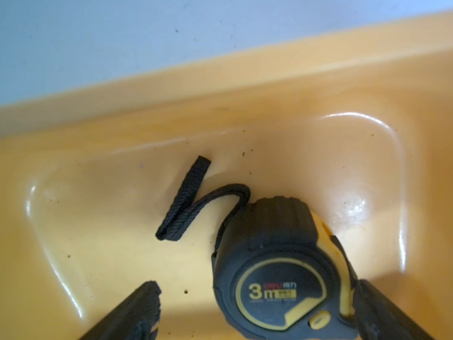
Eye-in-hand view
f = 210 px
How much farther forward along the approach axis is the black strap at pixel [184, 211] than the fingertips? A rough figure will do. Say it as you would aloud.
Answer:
Three centimetres
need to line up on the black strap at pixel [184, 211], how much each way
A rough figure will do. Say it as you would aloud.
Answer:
Four centimetres to the left, then two centimetres up
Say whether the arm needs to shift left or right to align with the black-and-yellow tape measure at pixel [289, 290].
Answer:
Right
